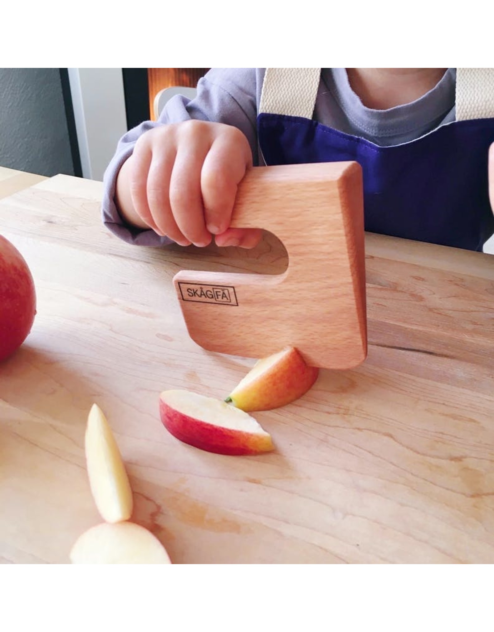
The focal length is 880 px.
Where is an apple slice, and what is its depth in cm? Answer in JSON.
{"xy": [107, 469], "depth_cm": 45.8}
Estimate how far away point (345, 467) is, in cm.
47.3
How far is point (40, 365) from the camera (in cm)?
54.3
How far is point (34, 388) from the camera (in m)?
0.524
